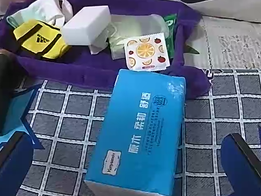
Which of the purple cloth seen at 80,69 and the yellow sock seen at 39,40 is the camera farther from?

yellow sock

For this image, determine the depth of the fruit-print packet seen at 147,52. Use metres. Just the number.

0.390

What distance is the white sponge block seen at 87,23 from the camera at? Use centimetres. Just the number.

38.4

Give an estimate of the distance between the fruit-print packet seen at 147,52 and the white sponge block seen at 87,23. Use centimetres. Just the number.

10.2

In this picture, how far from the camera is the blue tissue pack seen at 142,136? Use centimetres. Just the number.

26.2

